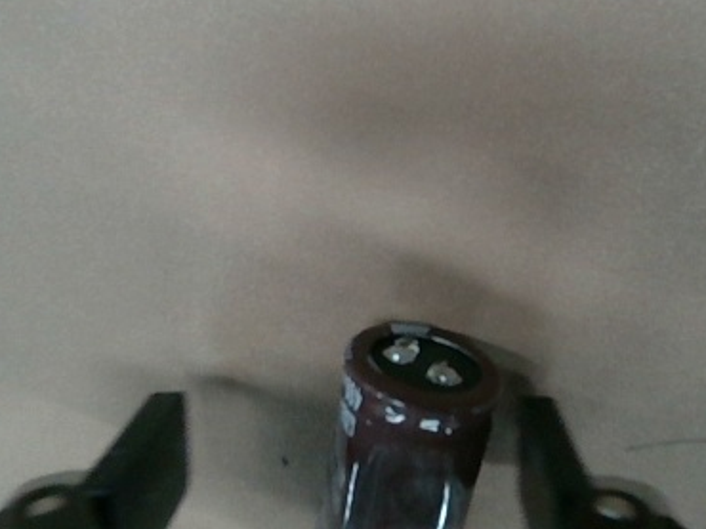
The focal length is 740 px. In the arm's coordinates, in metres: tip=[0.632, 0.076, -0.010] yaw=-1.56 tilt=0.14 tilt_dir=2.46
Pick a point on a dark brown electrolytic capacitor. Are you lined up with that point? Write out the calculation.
Dark brown electrolytic capacitor: pixel (418, 400)
Where the gripper would land: (350, 450)
Offset right in the image ≈ 0.017 m
Offset up in the image ≈ 0.029 m
Image right, in the arm's axes = (cos(yaw), sin(yaw)) = (cos(-1.56), sin(-1.56)) = (0.011, -1.000)
Image up, in the arm's axes = (-sin(yaw), cos(yaw)) = (1.000, 0.011)
Move = offset right × image right + offset up × image up = 0.017 × (0.011, -1.000) + 0.029 × (1.000, 0.011) = (0.029, -0.017) m
Goal = tip + move = (0.632, 0.076) + (0.029, -0.017) = (0.661, 0.059) m
Length of the move = √(0.029² + (-0.017)²) = 0.034 m
Lined up (within 0.02 m)? 0.034 ≥ 0.02, so no
